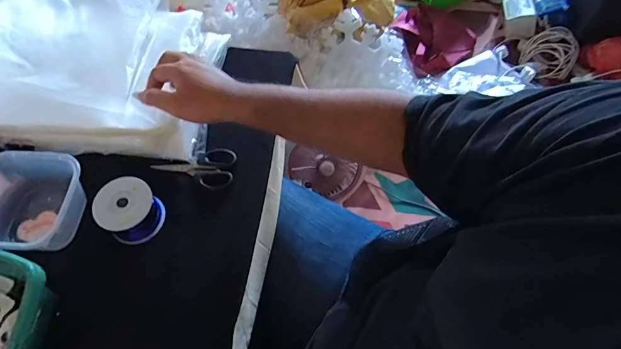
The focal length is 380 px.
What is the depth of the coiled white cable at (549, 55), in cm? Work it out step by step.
Opposite edges: (519, 50), (580, 50)
True size ≈ 20.4 cm
Size in pixels = 580 - 519 = 61 px
Distance = focal length * true size / size in pixels = 380 * 20.4 / 61 = 127.1 cm
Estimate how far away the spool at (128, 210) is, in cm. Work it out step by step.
Opposite edges: (100, 188), (158, 232)
True size ≈ 8.9 cm
Size in pixels = sqrt((158 - 100)^2 + (232 - 188)^2) = 73 px
Distance = focal length * true size / size in pixels = 380 * 8.9 / 73 = 46.3 cm
